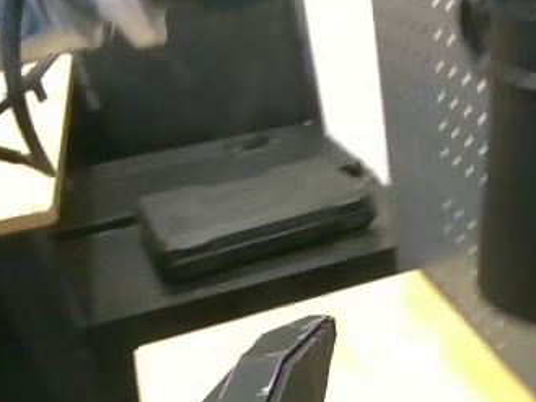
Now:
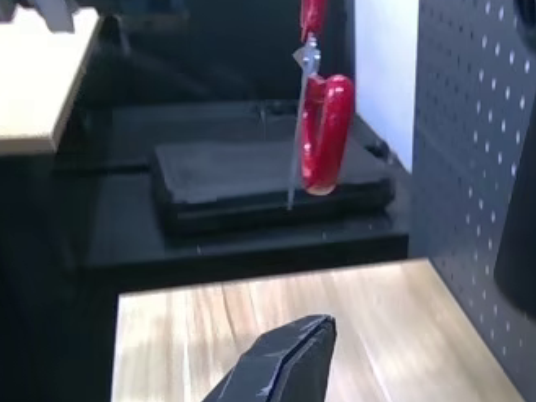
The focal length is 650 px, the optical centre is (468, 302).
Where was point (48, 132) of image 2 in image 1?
[49, 206]
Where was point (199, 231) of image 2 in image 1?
[196, 274]
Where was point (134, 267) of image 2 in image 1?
[140, 318]
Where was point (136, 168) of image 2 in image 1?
[124, 222]
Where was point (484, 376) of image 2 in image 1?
[485, 372]
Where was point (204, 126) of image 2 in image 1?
[182, 170]
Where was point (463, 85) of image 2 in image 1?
[425, 107]
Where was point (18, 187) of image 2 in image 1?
[27, 261]
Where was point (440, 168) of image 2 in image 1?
[416, 185]
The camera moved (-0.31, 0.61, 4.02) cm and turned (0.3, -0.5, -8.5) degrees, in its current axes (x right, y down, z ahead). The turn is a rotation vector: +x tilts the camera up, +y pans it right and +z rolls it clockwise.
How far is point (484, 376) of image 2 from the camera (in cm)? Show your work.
Match in image 1: (485, 372)
Lens distortion: small
With the camera's turn undone = (485, 372) rotated by (-0.3, 0.5, 8.5) degrees = (480, 378)
Disparity in x = 480 - 484 = -4 px, too small to triangulate
Depth by eye ≈ 52.3 cm
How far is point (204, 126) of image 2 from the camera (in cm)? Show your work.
Match in image 1: (182, 170)
Lens distortion: small
With the camera's turn undone = (182, 170) rotated by (-0.3, 0.5, 8.5) degrees = (211, 134)
Disparity in y = 134 - 126 = 8 px, too small to triangulate
Depth by eye ≈ 127.6 cm
